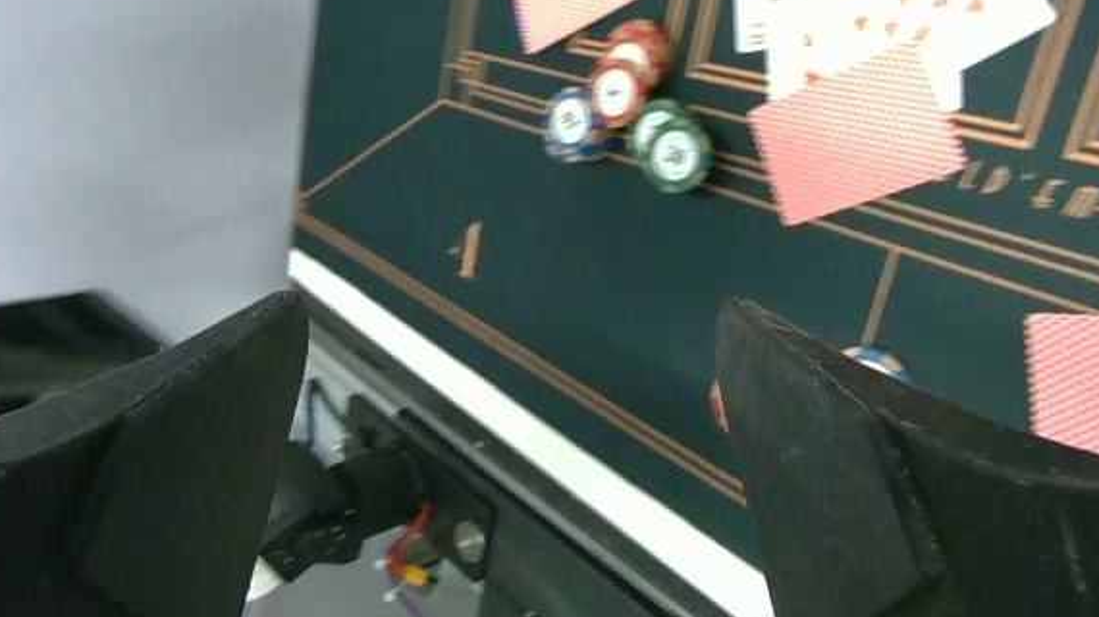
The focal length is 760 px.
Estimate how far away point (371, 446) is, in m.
0.668
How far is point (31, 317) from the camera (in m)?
0.278
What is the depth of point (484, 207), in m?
0.552
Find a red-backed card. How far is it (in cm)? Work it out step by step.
Pixel: (858, 137)
Edge pixels: (765, 164), (935, 107)
Size in pixels = sqrt((935 - 765)**2 + (164 - 107)**2) = 179 px
Physical size ~ 8.3 cm
Depth = focal length * physical size / size in pixels = 760 * 8.3 / 179 = 35.2 cm
